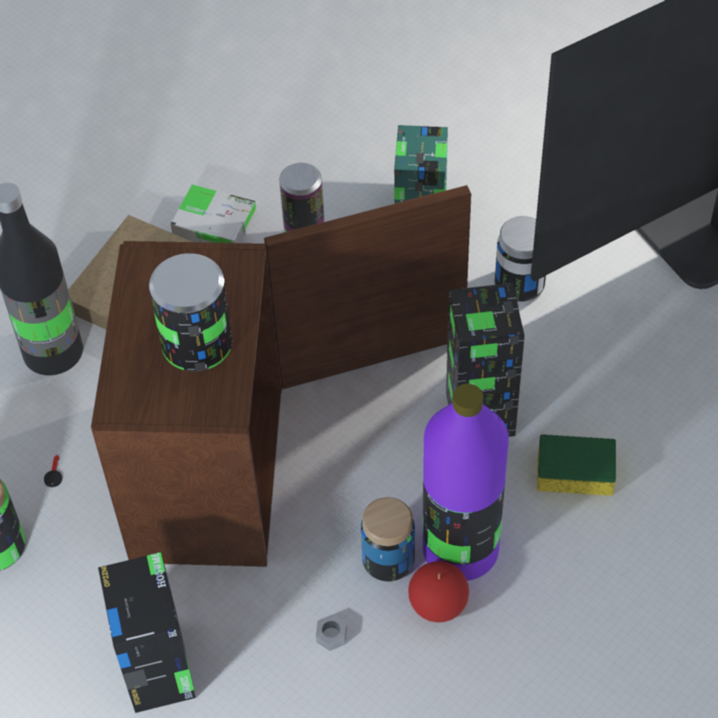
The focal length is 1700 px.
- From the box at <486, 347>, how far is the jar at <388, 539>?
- about 0.24 m
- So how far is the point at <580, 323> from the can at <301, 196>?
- about 0.38 m
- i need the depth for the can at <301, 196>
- about 2.09 m
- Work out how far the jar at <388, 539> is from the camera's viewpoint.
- about 1.85 m
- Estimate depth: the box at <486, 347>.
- about 1.88 m
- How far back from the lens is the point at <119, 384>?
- about 1.75 m
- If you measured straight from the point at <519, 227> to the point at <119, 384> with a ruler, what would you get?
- about 0.59 m
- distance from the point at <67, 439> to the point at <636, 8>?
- about 1.04 m
